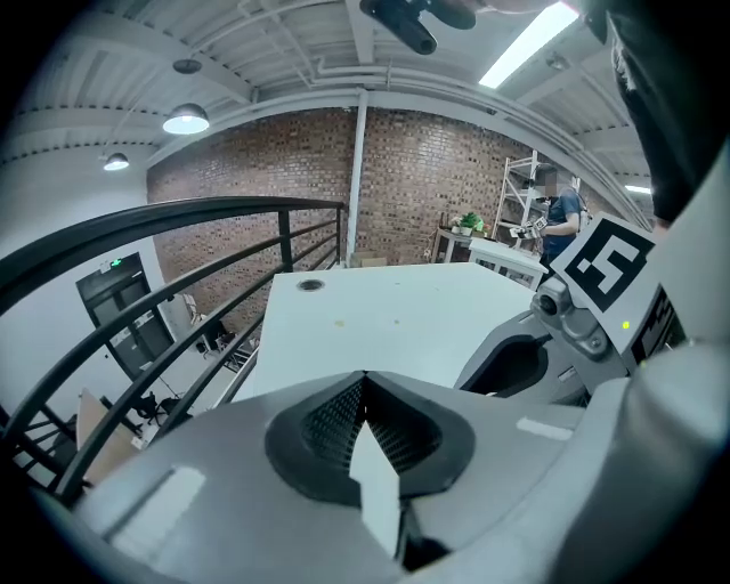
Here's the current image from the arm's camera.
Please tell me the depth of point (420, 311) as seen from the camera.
32.9 cm
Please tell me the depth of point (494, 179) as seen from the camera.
193.8 cm
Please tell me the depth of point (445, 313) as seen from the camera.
32.9 cm
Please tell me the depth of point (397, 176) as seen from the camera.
210.5 cm
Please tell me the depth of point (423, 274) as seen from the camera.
52.0 cm
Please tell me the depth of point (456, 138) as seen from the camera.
176.8 cm
